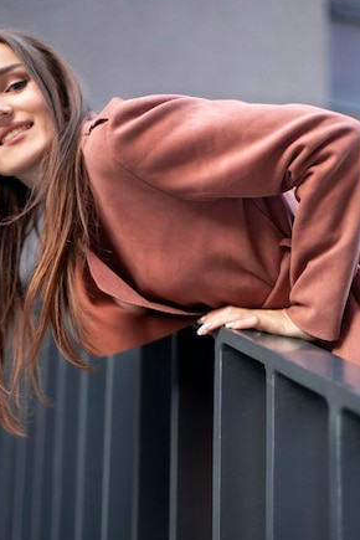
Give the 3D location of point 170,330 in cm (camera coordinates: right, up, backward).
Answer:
(-1, -8, -110)

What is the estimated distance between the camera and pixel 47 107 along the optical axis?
3.83ft

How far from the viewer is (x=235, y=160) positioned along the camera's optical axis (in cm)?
94

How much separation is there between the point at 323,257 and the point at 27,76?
521mm

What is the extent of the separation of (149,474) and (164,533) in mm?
85

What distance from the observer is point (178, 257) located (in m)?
1.03

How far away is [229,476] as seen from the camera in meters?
0.76

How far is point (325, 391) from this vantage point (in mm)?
522

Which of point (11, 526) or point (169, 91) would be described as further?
point (169, 91)

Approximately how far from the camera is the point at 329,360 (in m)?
0.60

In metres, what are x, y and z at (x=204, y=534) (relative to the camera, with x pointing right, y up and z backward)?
(0.03, -0.33, -1.03)

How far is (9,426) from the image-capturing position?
128 centimetres

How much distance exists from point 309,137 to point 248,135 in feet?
0.23

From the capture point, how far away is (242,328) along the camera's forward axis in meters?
0.89

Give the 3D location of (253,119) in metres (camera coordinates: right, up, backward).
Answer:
(0.08, 0.17, -0.96)

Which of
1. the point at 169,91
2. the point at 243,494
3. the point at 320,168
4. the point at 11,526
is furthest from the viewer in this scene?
the point at 169,91

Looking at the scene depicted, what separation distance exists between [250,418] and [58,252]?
410 millimetres

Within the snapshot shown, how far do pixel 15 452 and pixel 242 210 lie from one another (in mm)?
1214

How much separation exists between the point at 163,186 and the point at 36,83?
314 millimetres

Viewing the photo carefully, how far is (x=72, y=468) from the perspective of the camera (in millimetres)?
1569

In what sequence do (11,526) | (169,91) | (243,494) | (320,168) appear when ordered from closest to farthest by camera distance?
(243,494), (320,168), (11,526), (169,91)

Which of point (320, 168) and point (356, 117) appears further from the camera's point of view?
point (356, 117)
